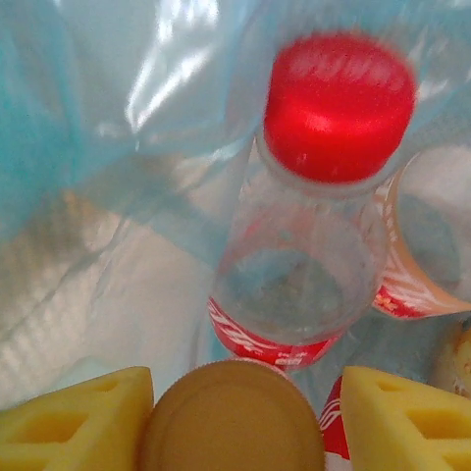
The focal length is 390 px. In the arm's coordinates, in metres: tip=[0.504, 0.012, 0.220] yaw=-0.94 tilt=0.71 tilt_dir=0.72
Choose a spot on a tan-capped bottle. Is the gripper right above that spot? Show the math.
Tan-capped bottle: at (231, 423)
Going straight down, the gripper lands at: (248, 385)
Gap right in the image ≈ -0.003 m
Gap up in the image ≈ -0.005 m
Image right, in the arm's axes = (cos(yaw), sin(yaw)) = (cos(-0.94), sin(-0.94)) = (0.590, -0.808)
Image up, in the arm's axes = (-sin(yaw), cos(yaw)) = (0.808, 0.590)
Move = gap right × image right + gap up × image up = -0.003 × (0.590, -0.808) + (-0.005) × (0.808, 0.590) = (-0.006, -0.001) m
Target = tip + move = (0.504, 0.012) + (-0.006, -0.001) = (0.498, 0.011) m
Distance to move = √((-0.006)² + (-0.001)²) = 0.006 m
Lined up (within 0.02 m)? 0.006 < 0.02, so yes
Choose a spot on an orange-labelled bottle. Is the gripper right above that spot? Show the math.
Orange-labelled bottle: at (461, 236)
Going straight down, the gripper lands at: (248, 385)
Gap right in the image ≈ 0.071 m
Gap up in the image ≈ 0.045 m
Image right, in the arm's axes = (cos(yaw), sin(yaw)) = (cos(-0.94), sin(-0.94)) = (0.590, -0.808)
Image up, in the arm's axes = (-sin(yaw), cos(yaw)) = (0.808, 0.590)
Move = gap right × image right + gap up × image up = 0.071 × (0.590, -0.808) + 0.045 × (0.808, 0.590) = (0.078, -0.031) m
Target = tip + move = (0.504, 0.012) + (0.078, -0.031) = (0.582, -0.019) m
Distance to move = √(0.078² + (-0.031)²) = 0.084 m
Lined up (within 0.02 m)? 0.084 ≥ 0.02, so no
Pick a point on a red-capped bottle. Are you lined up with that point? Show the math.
Red-capped bottle: at (339, 109)
Going straight down, the gripper lands at: (248, 385)
Gap right in the image ≈ 0.020 m
Gap up in the image ≈ 0.052 m
Image right, in the arm's axes = (cos(yaw), sin(yaw)) = (cos(-0.94), sin(-0.94)) = (0.590, -0.808)
Image up, in the arm's axes = (-sin(yaw), cos(yaw)) = (0.808, 0.590)
Move = gap right × image right + gap up × image up = 0.020 × (0.590, -0.808) + 0.052 × (0.808, 0.590) = (0.054, 0.015) m
Target = tip + move = (0.504, 0.012) + (0.054, 0.015) = (0.558, 0.027) m
Distance to move = √(0.054² + 0.015²) = 0.056 m
Lined up (within 0.02 m)? 0.056 ≥ 0.02, so no
